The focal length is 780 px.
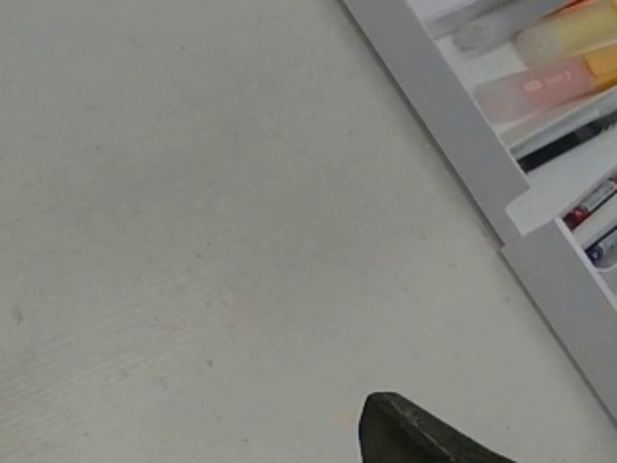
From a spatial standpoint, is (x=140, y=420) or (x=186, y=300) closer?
(x=140, y=420)

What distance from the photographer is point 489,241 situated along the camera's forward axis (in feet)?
1.447

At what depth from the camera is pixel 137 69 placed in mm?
387

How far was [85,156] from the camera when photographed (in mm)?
358

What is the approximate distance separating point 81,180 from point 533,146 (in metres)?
0.255

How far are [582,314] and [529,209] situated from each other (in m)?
0.068

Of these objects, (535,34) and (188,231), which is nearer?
(188,231)

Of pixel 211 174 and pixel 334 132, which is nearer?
pixel 211 174

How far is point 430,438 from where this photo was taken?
0.381 feet

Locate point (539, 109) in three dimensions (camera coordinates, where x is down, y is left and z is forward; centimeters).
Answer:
(-6.6, -12.6, 46.9)

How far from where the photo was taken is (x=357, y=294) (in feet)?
1.292

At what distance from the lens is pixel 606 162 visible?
494mm

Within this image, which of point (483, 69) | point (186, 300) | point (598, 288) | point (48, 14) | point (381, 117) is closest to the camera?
point (186, 300)

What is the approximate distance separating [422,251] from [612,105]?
0.171 metres

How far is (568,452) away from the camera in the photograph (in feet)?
1.355

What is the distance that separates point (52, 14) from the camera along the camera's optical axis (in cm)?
37.8

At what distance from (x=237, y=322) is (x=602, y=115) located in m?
0.270

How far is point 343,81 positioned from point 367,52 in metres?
0.026

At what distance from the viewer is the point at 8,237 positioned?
12.90 inches

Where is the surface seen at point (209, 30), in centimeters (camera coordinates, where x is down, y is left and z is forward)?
(-10.4, 5.2, 41.4)

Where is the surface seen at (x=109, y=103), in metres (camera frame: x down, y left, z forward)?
(-0.062, 0.096, 0.374)

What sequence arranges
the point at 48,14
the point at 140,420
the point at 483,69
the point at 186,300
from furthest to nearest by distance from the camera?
1. the point at 483,69
2. the point at 48,14
3. the point at 186,300
4. the point at 140,420

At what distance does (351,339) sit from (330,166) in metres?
0.092
